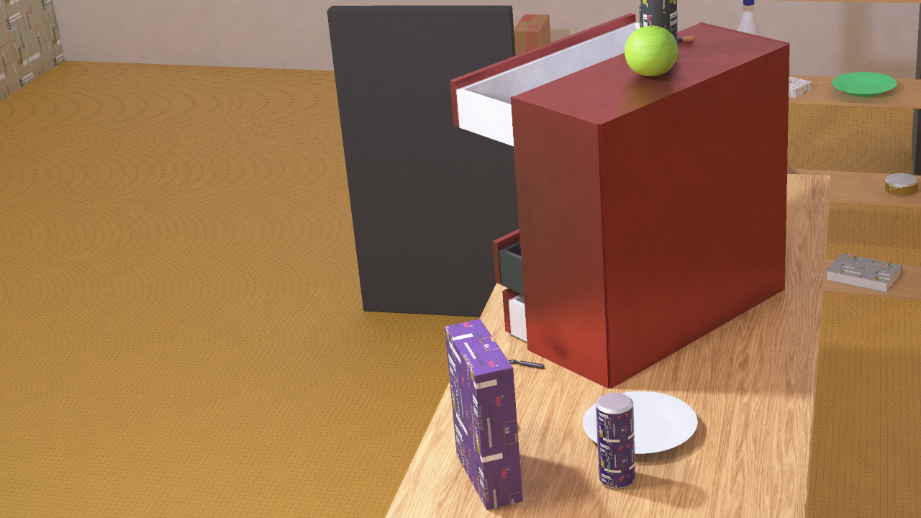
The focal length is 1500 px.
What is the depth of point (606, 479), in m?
2.15
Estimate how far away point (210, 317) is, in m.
4.30
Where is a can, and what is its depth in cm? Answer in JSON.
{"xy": [616, 440], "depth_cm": 211.4}
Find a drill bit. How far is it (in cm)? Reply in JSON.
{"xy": [527, 364], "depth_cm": 247.5}
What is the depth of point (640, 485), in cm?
215.9
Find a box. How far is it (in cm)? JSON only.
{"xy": [484, 413], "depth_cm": 206.4}
